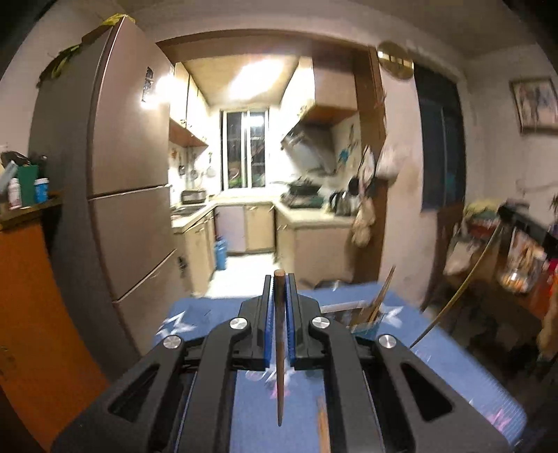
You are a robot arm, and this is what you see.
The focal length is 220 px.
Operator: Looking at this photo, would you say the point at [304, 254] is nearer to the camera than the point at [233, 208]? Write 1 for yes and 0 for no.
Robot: 1
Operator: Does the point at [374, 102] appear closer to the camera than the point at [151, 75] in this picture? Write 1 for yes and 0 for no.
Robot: 0
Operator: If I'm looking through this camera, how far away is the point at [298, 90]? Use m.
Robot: 1.77
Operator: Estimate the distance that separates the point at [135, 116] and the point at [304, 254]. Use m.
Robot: 1.40
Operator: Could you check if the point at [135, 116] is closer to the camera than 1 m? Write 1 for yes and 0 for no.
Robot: 1
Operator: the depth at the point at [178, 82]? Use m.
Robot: 1.42
